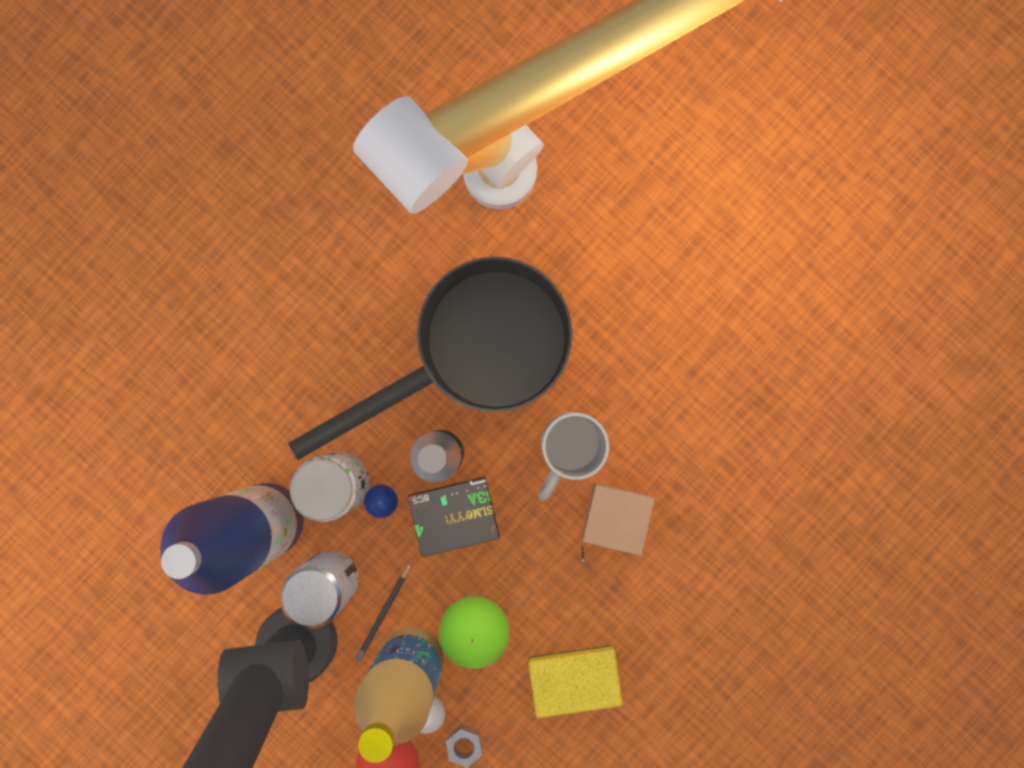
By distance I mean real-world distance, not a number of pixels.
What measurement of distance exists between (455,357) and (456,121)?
0.40 meters

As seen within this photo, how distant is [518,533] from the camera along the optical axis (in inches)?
47.32

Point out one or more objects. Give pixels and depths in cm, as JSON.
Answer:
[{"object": "jar", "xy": [329, 486], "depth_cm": 108.3}, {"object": "bottle", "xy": [437, 455], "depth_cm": 107.9}]

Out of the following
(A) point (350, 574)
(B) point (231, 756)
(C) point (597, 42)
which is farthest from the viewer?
(A) point (350, 574)

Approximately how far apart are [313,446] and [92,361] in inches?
12.81

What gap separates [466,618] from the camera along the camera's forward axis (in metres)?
1.13

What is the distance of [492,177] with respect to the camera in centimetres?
104.5

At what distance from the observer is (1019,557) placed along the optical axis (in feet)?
3.92

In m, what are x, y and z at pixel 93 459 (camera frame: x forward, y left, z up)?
(1.208, 0.495, -0.089)

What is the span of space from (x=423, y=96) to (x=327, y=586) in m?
0.58

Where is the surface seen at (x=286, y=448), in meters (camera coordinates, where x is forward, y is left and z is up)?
(1.206, 0.267, -0.076)

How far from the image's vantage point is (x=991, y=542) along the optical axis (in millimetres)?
1197

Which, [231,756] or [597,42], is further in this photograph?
[597,42]

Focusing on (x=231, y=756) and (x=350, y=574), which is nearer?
(x=231, y=756)

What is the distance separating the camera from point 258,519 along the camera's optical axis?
1019 mm

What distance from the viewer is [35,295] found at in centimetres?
121.1

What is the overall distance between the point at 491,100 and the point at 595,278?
380 millimetres

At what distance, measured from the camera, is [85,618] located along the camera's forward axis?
1.21 metres
